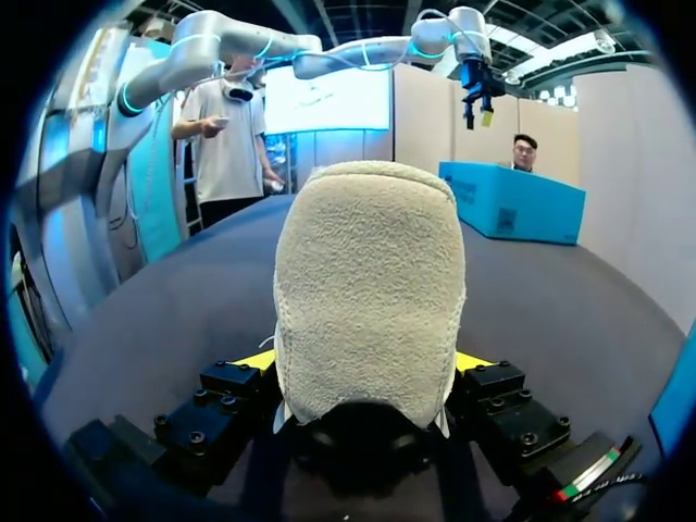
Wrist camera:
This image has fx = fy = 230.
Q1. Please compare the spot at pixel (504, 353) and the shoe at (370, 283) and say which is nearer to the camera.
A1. It's the shoe at (370, 283).

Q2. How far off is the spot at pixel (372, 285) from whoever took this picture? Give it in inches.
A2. 2.7 in, roughly.

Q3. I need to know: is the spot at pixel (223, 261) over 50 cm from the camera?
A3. no

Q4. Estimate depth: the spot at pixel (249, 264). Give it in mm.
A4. Roughly 288 mm from the viewpoint.

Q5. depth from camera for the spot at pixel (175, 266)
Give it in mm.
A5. Looks like 283 mm.

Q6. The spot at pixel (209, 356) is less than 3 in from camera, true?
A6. no

